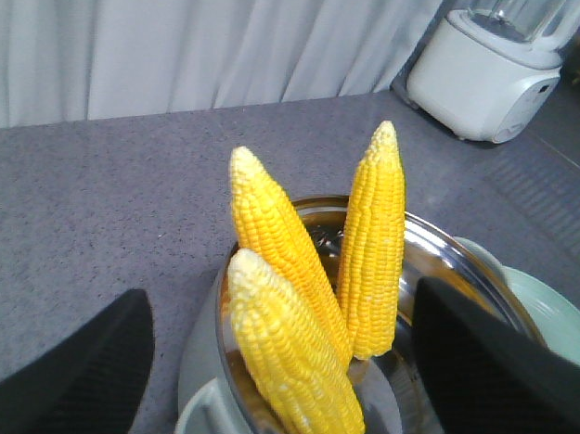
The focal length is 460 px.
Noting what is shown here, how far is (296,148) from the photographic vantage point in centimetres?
67.1

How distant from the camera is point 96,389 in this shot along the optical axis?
0.085 m

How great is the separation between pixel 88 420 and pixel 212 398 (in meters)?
0.183

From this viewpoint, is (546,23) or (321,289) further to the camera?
(546,23)

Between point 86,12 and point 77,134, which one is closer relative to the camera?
point 86,12

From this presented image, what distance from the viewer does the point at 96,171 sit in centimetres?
51.1

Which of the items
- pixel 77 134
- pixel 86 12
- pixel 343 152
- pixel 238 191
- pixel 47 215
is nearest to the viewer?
pixel 238 191

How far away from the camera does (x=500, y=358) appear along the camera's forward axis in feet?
0.271

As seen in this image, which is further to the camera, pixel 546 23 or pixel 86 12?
pixel 546 23

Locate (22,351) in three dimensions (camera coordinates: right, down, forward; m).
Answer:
(-0.204, 0.103, 0.356)

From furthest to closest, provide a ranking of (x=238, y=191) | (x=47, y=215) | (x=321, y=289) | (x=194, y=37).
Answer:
1. (x=194, y=37)
2. (x=47, y=215)
3. (x=321, y=289)
4. (x=238, y=191)

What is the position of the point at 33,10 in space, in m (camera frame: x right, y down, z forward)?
(-0.247, -0.199, 0.435)

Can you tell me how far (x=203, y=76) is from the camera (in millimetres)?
637

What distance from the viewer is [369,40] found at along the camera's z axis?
0.771 meters

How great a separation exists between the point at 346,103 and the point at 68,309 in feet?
1.937

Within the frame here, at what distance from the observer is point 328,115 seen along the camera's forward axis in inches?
30.32

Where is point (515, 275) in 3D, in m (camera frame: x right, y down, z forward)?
(0.271, 0.071, 0.570)

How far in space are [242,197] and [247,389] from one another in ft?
0.357

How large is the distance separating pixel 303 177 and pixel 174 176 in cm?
17.6

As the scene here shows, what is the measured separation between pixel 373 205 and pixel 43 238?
1.001 feet

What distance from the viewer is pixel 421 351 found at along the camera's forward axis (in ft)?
0.380

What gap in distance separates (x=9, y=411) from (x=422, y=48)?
0.892 metres

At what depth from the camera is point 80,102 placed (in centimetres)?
55.4
